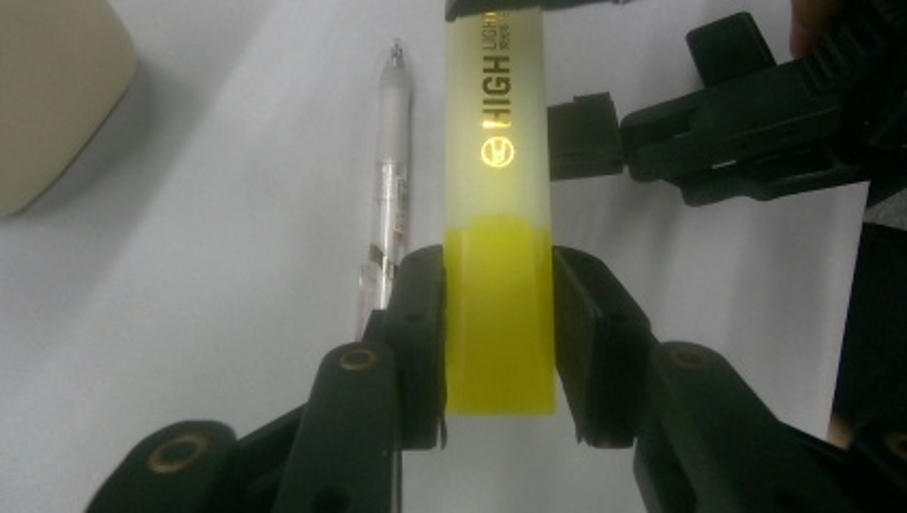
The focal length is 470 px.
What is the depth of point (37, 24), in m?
0.12
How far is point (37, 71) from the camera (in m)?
0.12
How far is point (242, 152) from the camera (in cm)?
16.5
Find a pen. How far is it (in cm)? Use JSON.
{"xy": [390, 182], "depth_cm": 16.2}
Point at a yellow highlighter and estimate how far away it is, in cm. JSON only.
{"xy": [499, 321], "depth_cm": 8.2}
